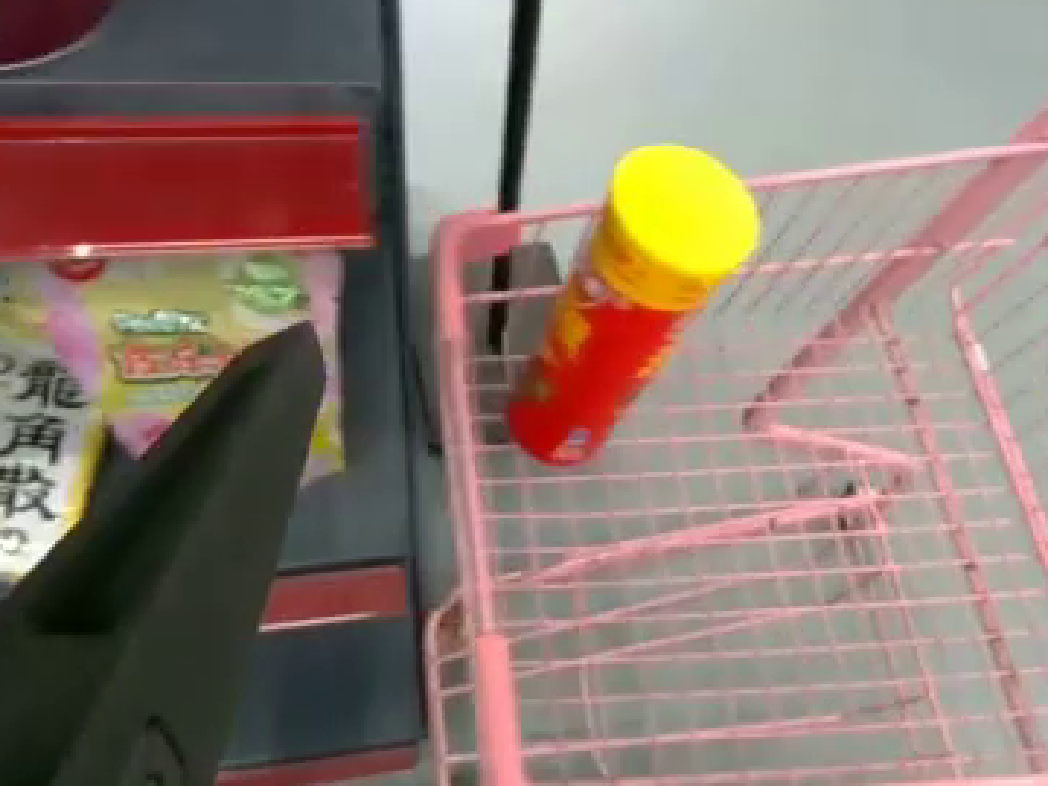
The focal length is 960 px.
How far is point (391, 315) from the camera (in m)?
0.654
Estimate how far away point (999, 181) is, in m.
0.637
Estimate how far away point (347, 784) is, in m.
1.054
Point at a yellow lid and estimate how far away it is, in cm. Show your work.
Position in the image: (682, 205)
Edge pixels: (628, 155), (739, 266)
Size in pixels = sqrt((739 - 628)^2 + (266 - 155)^2) = 157 px
True size: about 7.0 cm
Depth = focal length * true size / size in pixels = 960 * 7.0 / 157 = 42.8 cm
